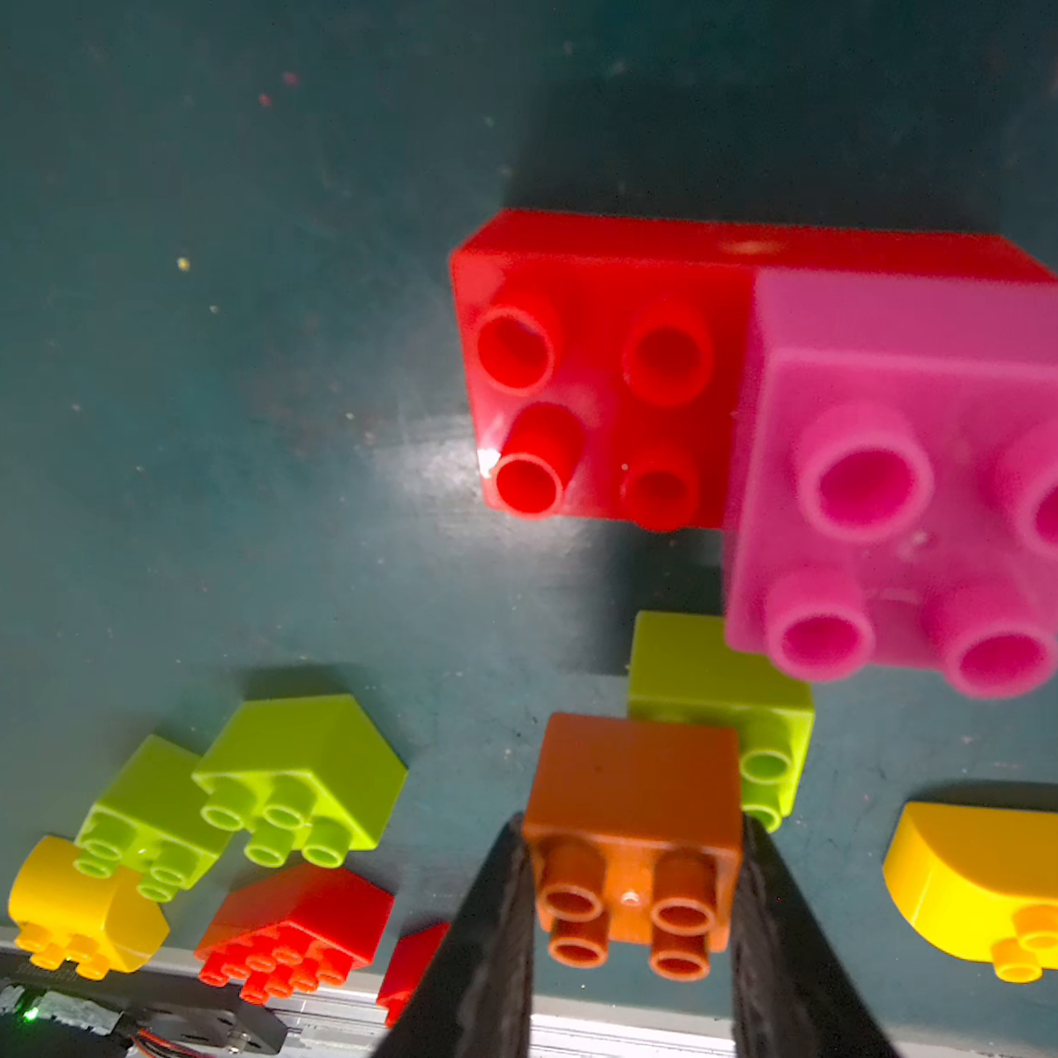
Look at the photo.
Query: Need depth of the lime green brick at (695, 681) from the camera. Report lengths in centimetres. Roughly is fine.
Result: 10 centimetres
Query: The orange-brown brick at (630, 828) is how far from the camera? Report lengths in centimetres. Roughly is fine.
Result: 8 centimetres
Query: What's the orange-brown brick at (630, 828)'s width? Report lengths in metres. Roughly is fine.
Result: 0.03 metres
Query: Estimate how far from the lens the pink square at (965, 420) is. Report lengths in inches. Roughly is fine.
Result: 2 inches
